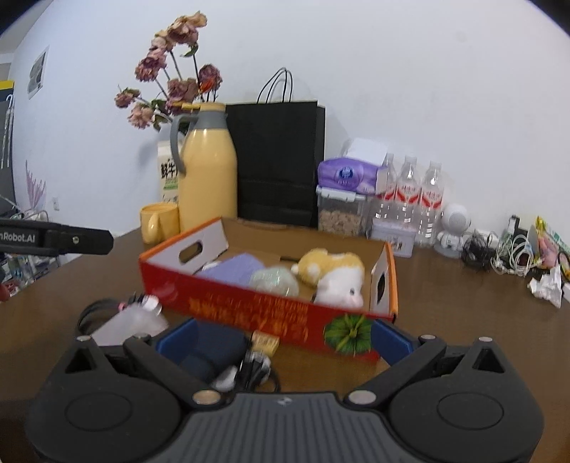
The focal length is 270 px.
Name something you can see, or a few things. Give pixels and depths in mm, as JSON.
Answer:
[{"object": "small yellow box", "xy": [265, 342], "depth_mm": 283}, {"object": "yellow-and-white plush toy", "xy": [335, 274], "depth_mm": 353}, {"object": "red cardboard box", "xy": [249, 306], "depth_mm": 284}, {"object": "translucent pouch", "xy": [132, 321], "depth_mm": 231}, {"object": "purple cloth", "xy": [235, 267], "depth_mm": 424}]

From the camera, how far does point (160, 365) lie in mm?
68

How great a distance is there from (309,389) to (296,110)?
21.70 inches

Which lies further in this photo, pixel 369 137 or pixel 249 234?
pixel 369 137

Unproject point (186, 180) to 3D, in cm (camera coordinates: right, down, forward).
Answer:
(-21.3, -16.3, 52.2)

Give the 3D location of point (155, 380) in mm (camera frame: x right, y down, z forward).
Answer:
(-37, 35, 63)

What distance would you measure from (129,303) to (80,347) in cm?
29.7

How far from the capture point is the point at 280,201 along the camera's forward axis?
632mm

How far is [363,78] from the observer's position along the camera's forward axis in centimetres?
55.0

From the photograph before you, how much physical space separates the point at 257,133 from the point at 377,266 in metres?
0.423

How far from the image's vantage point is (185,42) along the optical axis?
388 millimetres

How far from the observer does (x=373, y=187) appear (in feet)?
1.685

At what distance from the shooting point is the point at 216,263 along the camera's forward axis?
432 mm

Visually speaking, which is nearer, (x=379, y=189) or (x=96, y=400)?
(x=96, y=400)

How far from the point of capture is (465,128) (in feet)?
1.670

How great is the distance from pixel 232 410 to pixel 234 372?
200 millimetres

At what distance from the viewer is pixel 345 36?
51.0 cm

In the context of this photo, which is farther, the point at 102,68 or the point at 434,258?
the point at 102,68
